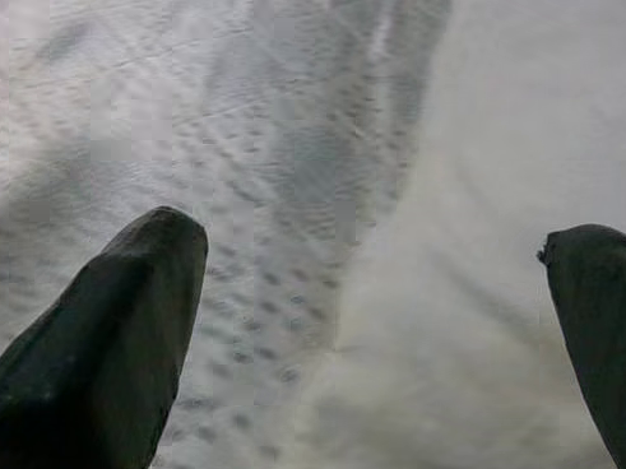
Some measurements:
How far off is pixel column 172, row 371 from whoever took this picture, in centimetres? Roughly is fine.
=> 9
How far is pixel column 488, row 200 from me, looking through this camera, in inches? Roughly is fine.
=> 8
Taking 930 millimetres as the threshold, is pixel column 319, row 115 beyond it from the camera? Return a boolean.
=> False
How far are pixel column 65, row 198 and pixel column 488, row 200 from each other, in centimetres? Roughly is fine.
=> 25
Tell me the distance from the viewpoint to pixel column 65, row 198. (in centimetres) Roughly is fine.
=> 32
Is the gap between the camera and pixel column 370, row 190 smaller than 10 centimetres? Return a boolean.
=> False
